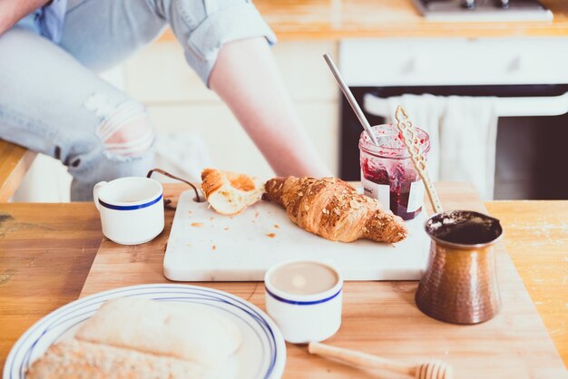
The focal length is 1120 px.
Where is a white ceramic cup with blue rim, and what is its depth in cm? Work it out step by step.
Pixel: (304, 306)
Edge pixels: (264, 283), (338, 326)
Size in the image = √((338 - 264)² + (326 - 283)²) = 86 px
True size ≈ 7.4 cm
Depth = focal length × true size / size in the image = 1120 × 7.4 / 86 = 96.4 cm
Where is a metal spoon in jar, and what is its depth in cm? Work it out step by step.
Pixel: (350, 98)
Edge pixels: (325, 53), (377, 144)
Size in the image = √((377 - 325)² + (144 - 53)²) = 105 px
True size ≈ 10.5 cm
Depth = focal length × true size / size in the image = 1120 × 10.5 / 105 = 112.0 cm
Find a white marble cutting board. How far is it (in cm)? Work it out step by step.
Pixel: (278, 244)
Edge pixels: (169, 240), (426, 257)
Size in the image = √((426 - 169)² + (257 - 240)²) = 258 px
True size ≈ 25.2 cm
Depth = focal length × true size / size in the image = 1120 × 25.2 / 258 = 109.4 cm
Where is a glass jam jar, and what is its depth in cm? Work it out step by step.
Pixel: (392, 170)
Edge pixels: (378, 125), (407, 218)
Size in the image = √((407 - 378)² + (218 - 125)²) = 97 px
True size ≈ 10.0 cm
Depth = focal length × true size / size in the image = 1120 × 10.0 / 97 = 115.5 cm
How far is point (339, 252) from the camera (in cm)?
108.5
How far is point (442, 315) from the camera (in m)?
1.001
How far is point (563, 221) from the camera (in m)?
1.206
